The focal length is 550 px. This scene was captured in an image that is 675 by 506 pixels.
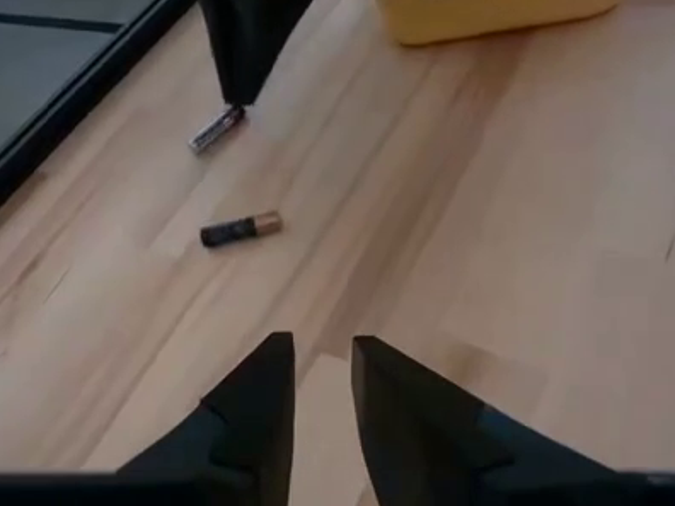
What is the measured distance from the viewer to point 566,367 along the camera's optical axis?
0.220 metres

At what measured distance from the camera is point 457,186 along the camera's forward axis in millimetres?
284

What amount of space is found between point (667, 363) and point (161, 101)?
328 mm

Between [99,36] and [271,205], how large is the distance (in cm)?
227.6

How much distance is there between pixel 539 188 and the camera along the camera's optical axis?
27.4 centimetres

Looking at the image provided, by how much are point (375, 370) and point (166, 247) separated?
0.230 metres

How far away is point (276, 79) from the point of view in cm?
36.6

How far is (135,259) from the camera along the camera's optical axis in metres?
0.293

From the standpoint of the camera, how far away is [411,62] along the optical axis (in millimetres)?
350

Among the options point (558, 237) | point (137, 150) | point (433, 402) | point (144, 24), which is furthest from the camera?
point (144, 24)

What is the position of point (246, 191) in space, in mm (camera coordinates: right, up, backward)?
(-52, 35, -308)

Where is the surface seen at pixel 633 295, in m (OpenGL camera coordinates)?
(0.116, -0.017, -0.234)

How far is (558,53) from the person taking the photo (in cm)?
32.9

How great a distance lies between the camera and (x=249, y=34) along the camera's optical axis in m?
0.269

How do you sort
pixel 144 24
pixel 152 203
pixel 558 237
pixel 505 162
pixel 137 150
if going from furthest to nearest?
1. pixel 144 24
2. pixel 137 150
3. pixel 152 203
4. pixel 505 162
5. pixel 558 237

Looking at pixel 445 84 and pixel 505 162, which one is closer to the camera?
pixel 505 162

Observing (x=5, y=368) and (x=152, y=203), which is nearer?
(x=5, y=368)

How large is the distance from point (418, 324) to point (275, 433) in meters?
0.179

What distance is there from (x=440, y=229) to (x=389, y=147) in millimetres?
64

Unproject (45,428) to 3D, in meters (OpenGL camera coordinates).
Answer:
(-0.135, -0.082, -0.240)

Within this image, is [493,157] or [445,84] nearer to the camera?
[493,157]

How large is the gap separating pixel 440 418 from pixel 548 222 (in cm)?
20.9

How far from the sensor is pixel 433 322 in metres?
0.241
